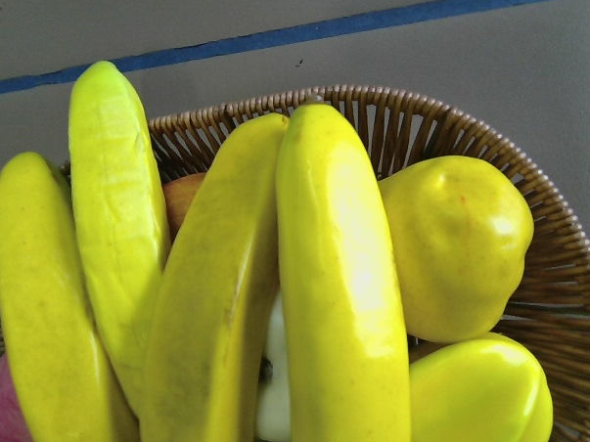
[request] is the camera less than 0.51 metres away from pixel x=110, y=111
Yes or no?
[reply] yes
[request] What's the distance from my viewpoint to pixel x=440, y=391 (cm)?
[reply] approx. 17.3 centimetres
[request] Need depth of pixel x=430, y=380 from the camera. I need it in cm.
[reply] approx. 17.5 centimetres
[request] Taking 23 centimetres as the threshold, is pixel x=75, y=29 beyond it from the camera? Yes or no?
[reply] yes
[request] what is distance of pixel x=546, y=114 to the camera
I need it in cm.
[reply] approx. 22.7 centimetres
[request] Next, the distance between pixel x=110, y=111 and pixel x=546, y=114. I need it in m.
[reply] approx. 0.212 metres
